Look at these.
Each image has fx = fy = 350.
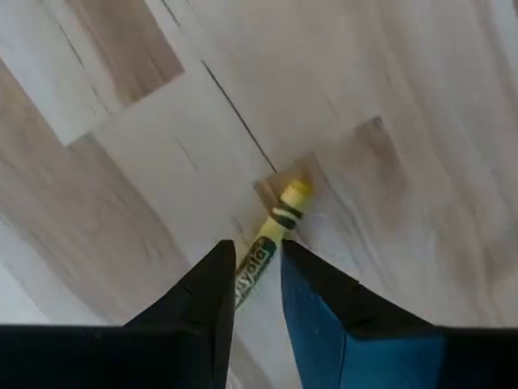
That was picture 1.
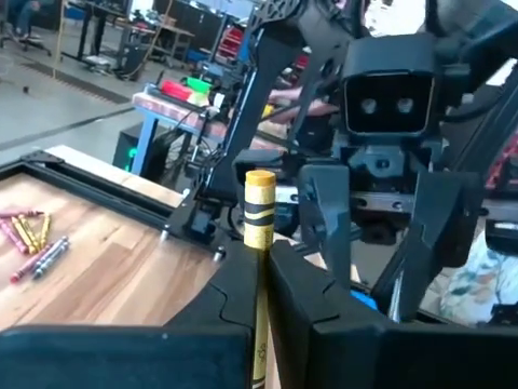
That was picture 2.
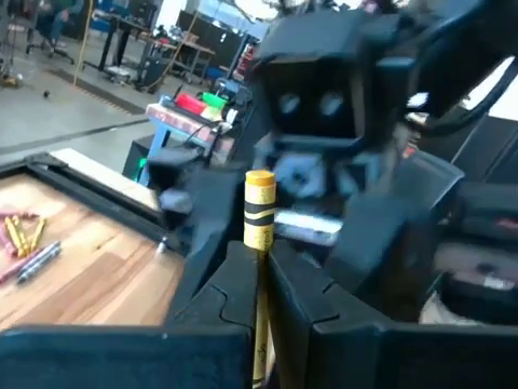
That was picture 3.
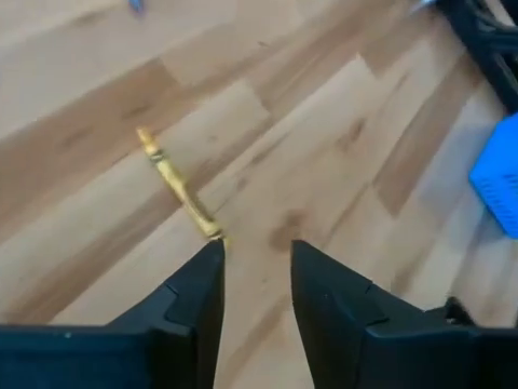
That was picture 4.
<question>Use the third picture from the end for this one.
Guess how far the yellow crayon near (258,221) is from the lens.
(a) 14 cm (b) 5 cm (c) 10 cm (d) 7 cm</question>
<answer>c</answer>
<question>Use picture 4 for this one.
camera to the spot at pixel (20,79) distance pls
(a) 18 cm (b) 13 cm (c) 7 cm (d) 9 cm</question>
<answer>a</answer>
